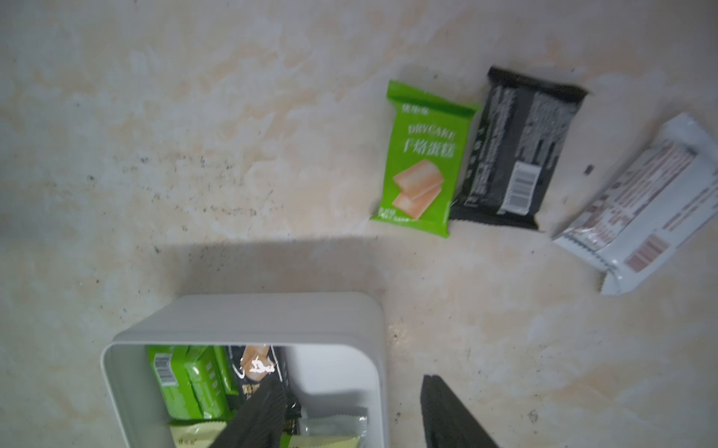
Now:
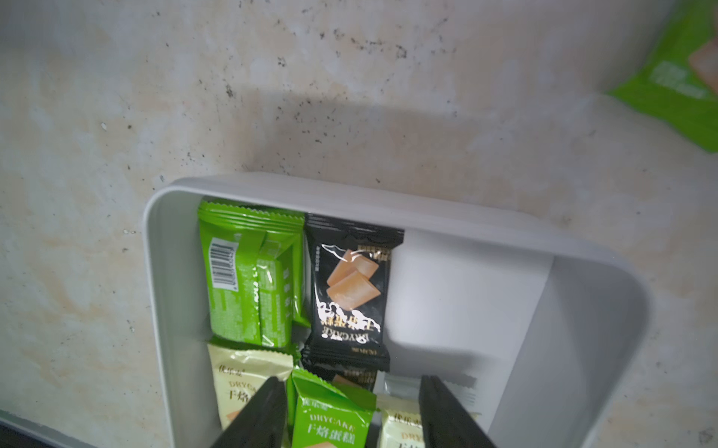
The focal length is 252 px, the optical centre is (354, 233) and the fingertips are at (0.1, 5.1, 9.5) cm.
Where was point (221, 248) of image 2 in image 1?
[161, 359]
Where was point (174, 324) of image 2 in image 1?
[137, 420]
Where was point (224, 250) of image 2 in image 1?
[163, 361]
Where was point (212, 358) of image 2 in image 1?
[174, 435]
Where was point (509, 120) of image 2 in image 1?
[326, 238]
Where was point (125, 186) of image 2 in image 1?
[101, 319]
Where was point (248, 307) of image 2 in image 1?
[188, 394]
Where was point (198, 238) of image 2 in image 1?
[146, 357]
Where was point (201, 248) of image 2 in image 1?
[148, 362]
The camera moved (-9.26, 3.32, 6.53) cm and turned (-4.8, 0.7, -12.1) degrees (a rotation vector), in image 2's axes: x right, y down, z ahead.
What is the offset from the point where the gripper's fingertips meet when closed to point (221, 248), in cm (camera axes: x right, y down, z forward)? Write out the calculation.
Same point in image 1: (161, 359)
Lens distortion: small
With the camera's turn undone = (161, 359) rotated by (4.8, -0.7, 12.1) degrees = (143, 293)
Parallax in x = 143 - 221 = -78 px
Pixels from centre = 143 - 354 = -211 px
Depth = (focal length * move right - pixels from centre * move ahead) / parallax = (252 * (-9.26) - (-211) * 6.53) / (-78) = (-2333.52 - (-1377.83)) / (-78) = -955.69 / (-78) = 12.3 cm
Right of the camera = (x - centre x) * depth / focal length = (221 - 354) * 12.3 / 252 = -6.5 cm
Down from the camera = (y - centre y) * depth / focal length = (248 - 233) * 12.3 / 252 = 0.7 cm
Offset = (right, down, depth) - fingertips = (-6.5, 0.7, 12.3) - (0.1, 5.1, 9.5) = (-6.6, -4.4, 2.8) cm
Is that point where the fingertips would close? no
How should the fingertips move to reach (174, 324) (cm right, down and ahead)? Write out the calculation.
Same point in image 1: (137, 420)
Lens distortion: small
With the camera's turn undone = (137, 420) rotated by (4.8, -0.7, 12.1) degrees = (111, 344)
Parallax in x = 111 - 174 = -63 px
Pixels from centre = 111 - 354 = -243 px
Depth = (focal length * move right - pixels from centre * move ahead) / parallax = (252 * (-9.26) - (-243) * 6.53) / (-63) = (-2333.52 - (-1586.79)) / (-63) = -746.73 / (-63) = 11.9 cm
Right of the camera: about -8.4 cm
Down from the camera: about 4.1 cm
Offset = (right, down, depth) - fingertips = (-8.4, 4.1, 11.9) - (0.1, 5.1, 9.5) = (-8.5, -1.0, 2.4) cm
Is that point where the fingertips would close? no
